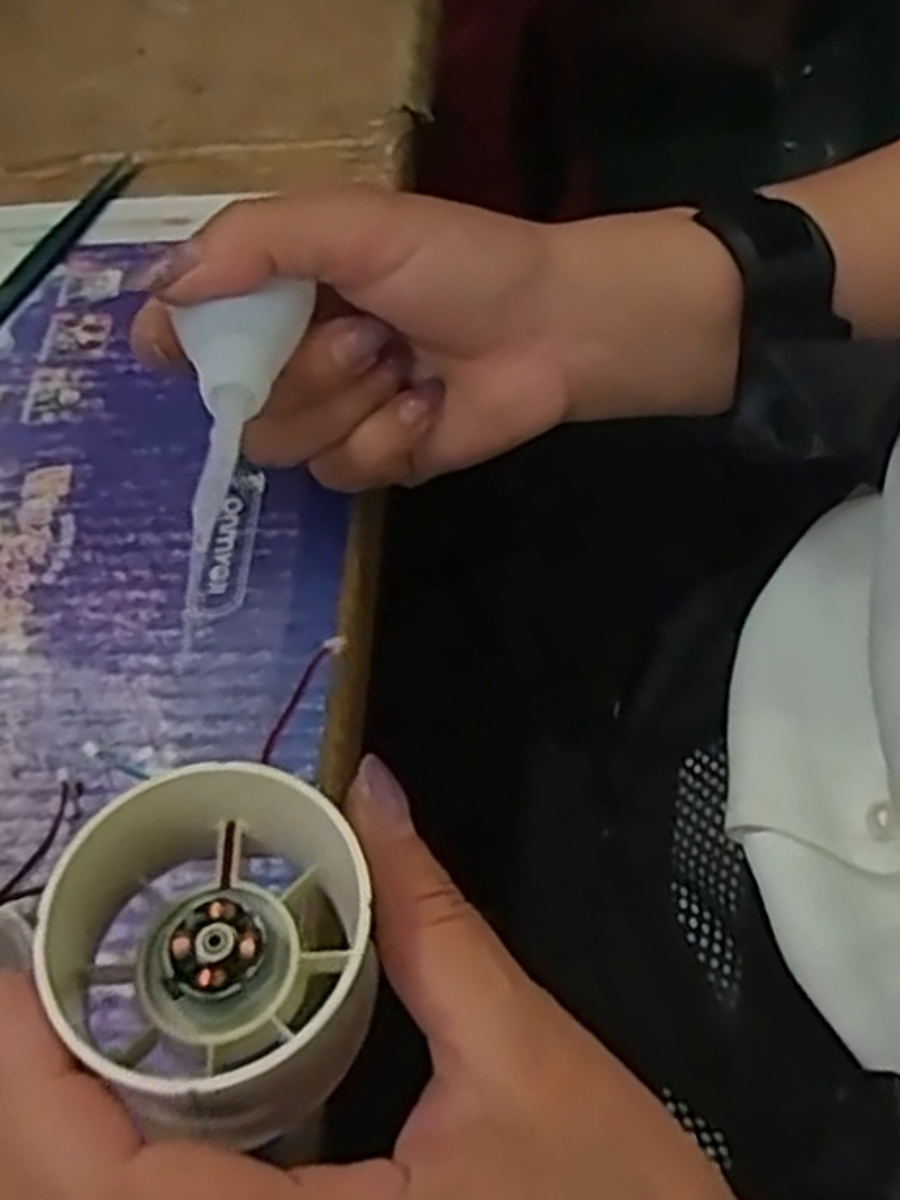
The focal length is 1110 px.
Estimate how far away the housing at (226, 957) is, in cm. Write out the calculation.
Edge pixels: (204, 763), (206, 1142)
Physical size ≈ 6.5 cm
Size in the image = sqrt((206 - 204)^2 + (1142 - 763)^2) = 379 px
Depth = focal length * physical size / size in the image = 1110 * 6.5 / 379 = 19.0 cm
